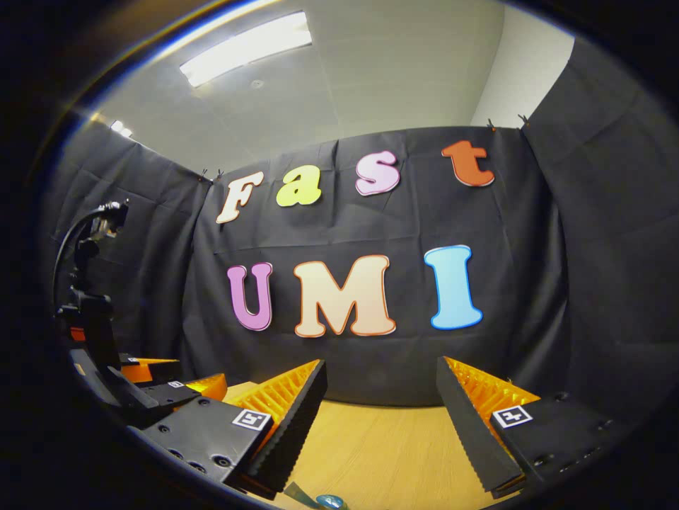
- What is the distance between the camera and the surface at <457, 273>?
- 53.5cm.
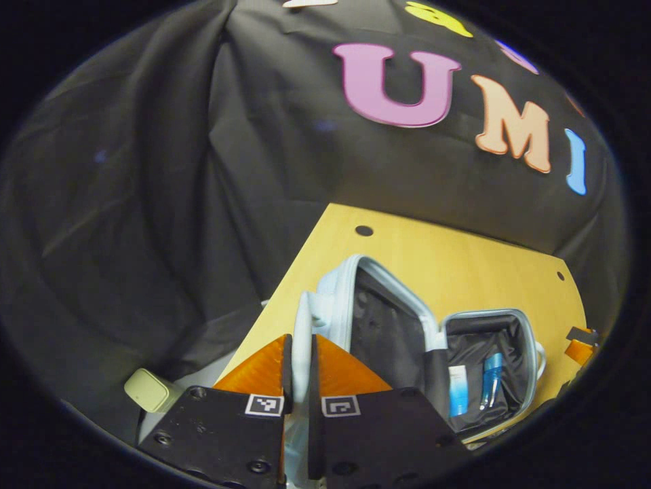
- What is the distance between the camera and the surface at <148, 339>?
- 52.5cm.
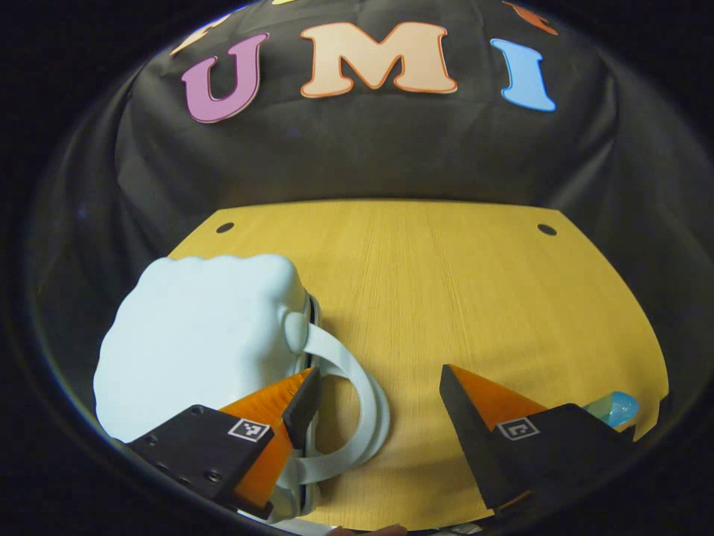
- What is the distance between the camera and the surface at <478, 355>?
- 25.1cm.
